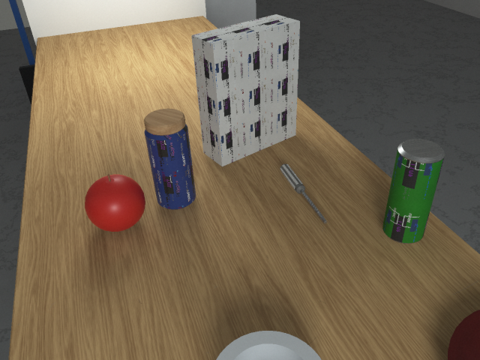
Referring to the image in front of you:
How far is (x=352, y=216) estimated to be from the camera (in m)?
0.629

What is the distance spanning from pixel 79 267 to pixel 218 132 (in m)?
0.296

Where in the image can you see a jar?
(170, 158)

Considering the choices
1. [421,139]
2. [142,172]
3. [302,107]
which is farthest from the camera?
[302,107]

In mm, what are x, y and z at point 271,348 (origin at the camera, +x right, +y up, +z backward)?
(29, -159, -413)

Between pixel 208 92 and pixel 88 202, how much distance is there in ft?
0.826

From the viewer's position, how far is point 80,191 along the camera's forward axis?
70.7 centimetres

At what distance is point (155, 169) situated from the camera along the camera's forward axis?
0.618 m

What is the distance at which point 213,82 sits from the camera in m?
0.668

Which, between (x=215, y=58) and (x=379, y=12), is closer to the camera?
(x=215, y=58)

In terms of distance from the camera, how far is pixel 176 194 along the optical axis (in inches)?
25.02

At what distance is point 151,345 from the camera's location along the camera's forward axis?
1.536 ft

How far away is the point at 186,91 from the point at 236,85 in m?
0.356

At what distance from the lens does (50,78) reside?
112.5 cm

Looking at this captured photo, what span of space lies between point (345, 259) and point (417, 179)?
134 millimetres

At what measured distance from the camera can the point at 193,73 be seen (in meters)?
1.111

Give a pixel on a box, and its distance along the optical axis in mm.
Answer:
(247, 85), 702 mm

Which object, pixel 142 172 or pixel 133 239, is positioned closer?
pixel 133 239

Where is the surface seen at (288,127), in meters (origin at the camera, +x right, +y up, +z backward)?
(0.089, 0.096, -0.807)
